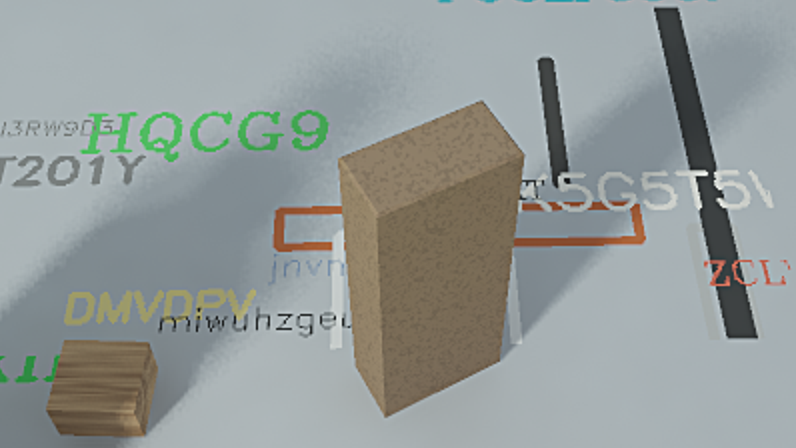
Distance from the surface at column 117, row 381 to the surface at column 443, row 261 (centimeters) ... 12
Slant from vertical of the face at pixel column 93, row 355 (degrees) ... 90
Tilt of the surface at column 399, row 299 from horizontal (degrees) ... 90
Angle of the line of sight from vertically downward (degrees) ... 36
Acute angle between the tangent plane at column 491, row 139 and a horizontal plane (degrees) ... 0
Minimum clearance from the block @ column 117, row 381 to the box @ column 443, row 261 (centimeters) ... 6
